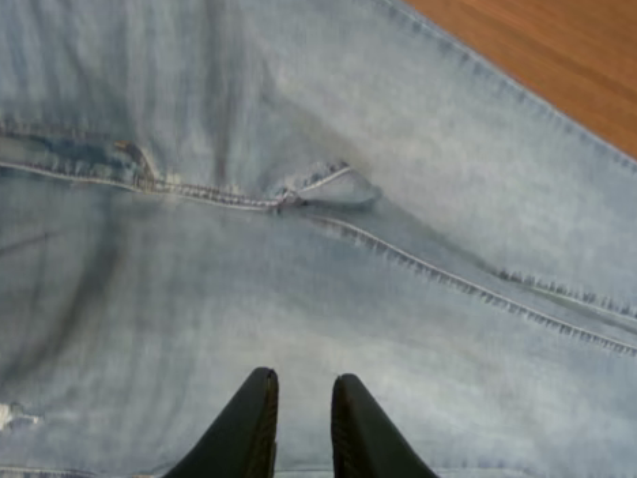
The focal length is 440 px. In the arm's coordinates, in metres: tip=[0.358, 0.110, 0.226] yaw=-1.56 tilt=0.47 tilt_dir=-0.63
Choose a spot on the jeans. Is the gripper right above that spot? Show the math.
Jeans: pixel (217, 183)
Going straight down, the gripper lands at: (211, 253)
Gap right in the picture ≈ 0.004 m
Gap up in the picture ≈ 0.050 m
Picture right, in the arm's axes = (cos(yaw), sin(yaw)) = (cos(-1.56), sin(-1.56)) = (0.011, -1.000)
Picture up, in the arm's axes = (-sin(yaw), cos(yaw)) = (1.000, 0.011)
Move = gap right · picture right + gap up · picture up = 0.004 · (0.011, -1.000) + 0.050 · (1.000, 0.011) = (0.050, -0.003) m
Target = tip + move = (0.358, 0.110) + (0.050, -0.003) = (0.408, 0.107) m
Length of the move = √(0.050² + (-0.003)²) = 0.050 m
Lined up (within 0.02 m)? 0.050 ≥ 0.02, so no
